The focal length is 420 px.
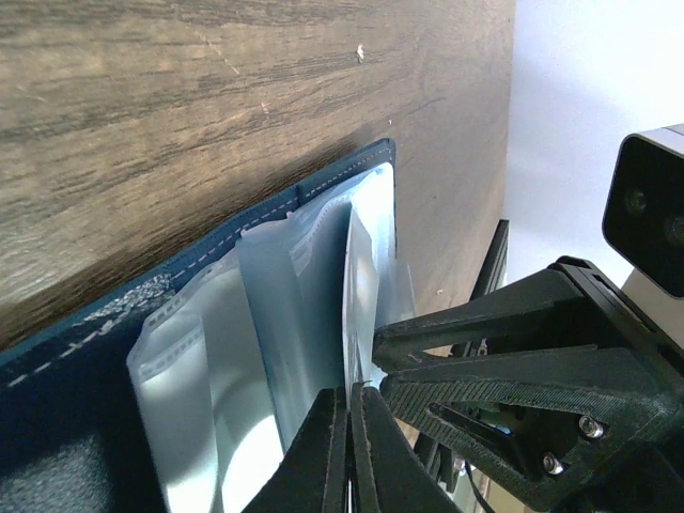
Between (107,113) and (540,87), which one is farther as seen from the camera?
(540,87)

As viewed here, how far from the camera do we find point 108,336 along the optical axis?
61 millimetres

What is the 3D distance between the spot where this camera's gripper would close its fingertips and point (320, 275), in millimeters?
32

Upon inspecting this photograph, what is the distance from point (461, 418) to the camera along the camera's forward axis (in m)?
0.141

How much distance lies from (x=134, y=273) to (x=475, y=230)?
0.345 meters

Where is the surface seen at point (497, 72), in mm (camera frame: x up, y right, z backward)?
(181, 145, -400)

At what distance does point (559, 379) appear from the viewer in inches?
4.78

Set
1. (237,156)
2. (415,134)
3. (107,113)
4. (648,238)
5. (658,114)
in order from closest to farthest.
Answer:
(107,113), (237,156), (648,238), (415,134), (658,114)

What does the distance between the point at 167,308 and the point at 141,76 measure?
1.49 inches

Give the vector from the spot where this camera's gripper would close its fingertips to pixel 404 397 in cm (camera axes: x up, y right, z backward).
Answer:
(-0.7, 1.7, -3.3)

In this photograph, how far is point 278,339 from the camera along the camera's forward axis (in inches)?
3.58

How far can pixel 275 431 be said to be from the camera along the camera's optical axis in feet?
0.322

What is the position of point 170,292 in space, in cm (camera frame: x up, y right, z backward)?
(-0.5, -3.0, -7.1)

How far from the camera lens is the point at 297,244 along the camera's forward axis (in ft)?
0.290

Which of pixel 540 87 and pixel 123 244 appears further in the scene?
pixel 540 87

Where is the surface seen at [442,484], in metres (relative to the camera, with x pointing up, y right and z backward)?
(-0.191, 0.082, -0.353)

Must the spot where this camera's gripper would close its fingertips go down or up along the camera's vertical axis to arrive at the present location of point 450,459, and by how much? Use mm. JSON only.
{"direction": "down", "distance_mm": 126}

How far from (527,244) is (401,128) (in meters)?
0.530

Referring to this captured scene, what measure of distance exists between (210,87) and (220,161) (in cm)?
1.4

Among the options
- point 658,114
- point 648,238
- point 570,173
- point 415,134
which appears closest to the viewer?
point 648,238

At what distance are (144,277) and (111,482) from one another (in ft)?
0.108

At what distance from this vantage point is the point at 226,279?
0.079m

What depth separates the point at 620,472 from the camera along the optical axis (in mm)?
135

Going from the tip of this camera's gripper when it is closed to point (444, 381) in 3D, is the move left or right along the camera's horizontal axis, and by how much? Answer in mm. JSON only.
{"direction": "right", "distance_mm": 29}

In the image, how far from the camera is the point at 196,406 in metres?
0.070

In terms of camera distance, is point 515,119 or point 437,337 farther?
point 515,119

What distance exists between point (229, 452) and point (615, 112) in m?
0.602
